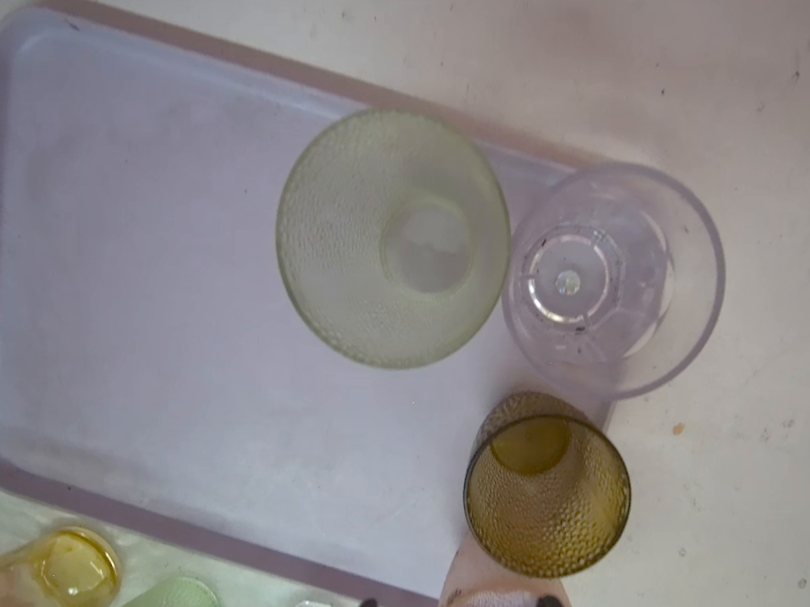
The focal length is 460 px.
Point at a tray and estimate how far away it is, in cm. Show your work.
Pixel: (167, 411)
Endpoints: (170, 541), (313, 68)
Apparent size = sqrt((313 - 170)^2 + (541 - 68)^2) = 494 px
Physical size ≈ 28.5 cm
Distance from the camera = focal length * physical size / apparent size = 460 * 28.5 / 494 = 26.5 cm
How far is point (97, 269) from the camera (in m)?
0.279
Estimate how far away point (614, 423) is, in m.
0.282
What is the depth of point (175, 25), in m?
0.253
